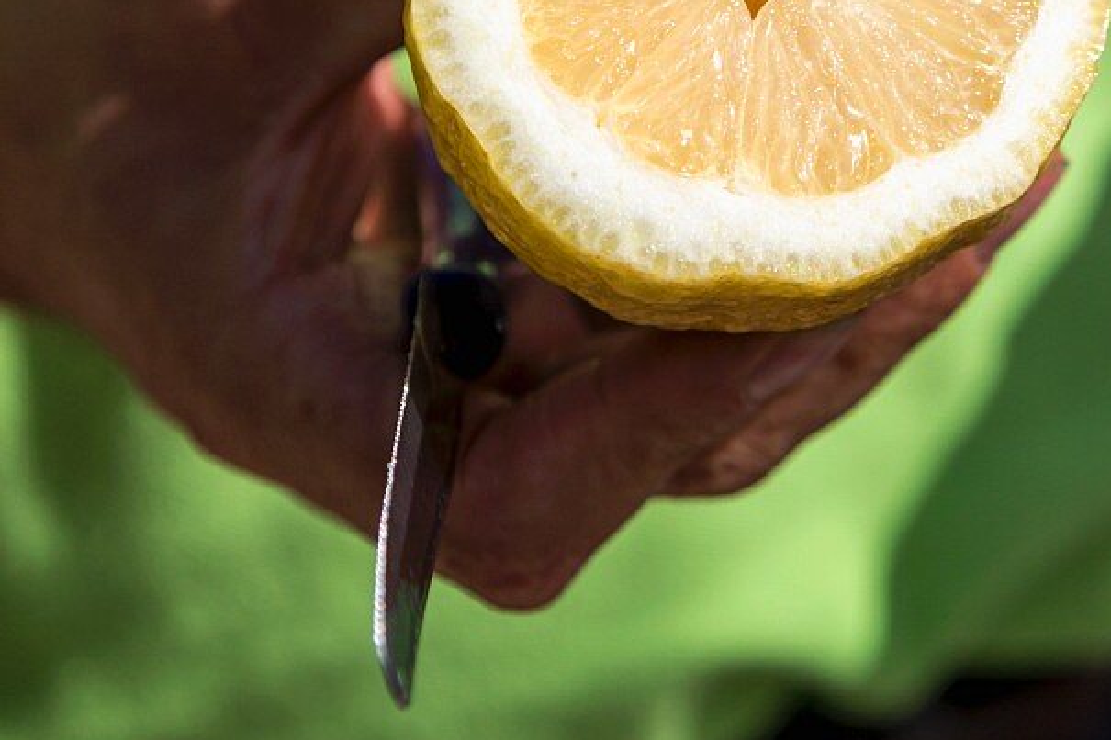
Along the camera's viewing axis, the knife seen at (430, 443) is 35.9 centimeters out.
